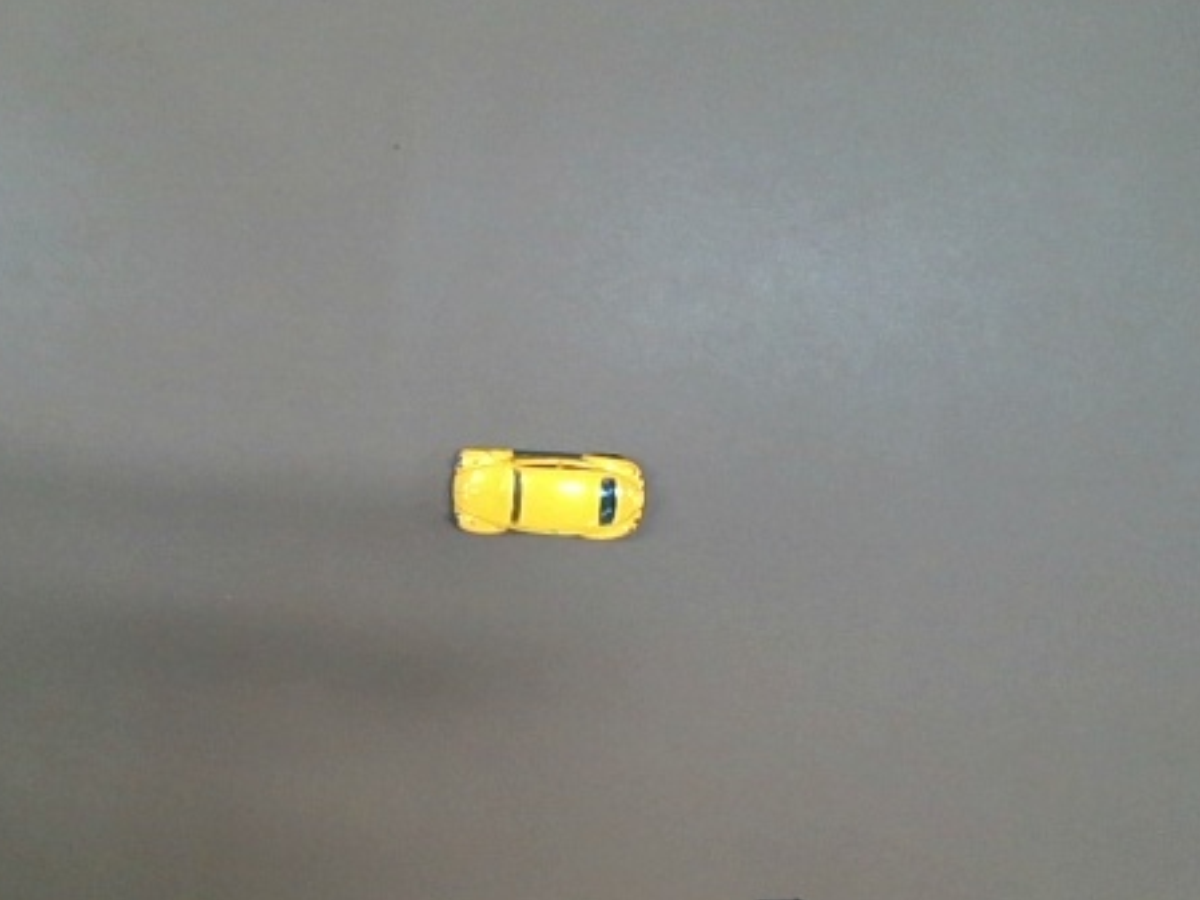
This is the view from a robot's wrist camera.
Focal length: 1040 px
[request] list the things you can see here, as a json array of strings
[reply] ["yellow toy car", "plain grey surface"]
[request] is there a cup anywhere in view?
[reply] no, there's no cup in view.
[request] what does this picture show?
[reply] a yellow toy car seen from above, sitting on a plain grey surface.
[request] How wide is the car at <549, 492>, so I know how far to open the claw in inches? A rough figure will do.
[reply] Around 2 in
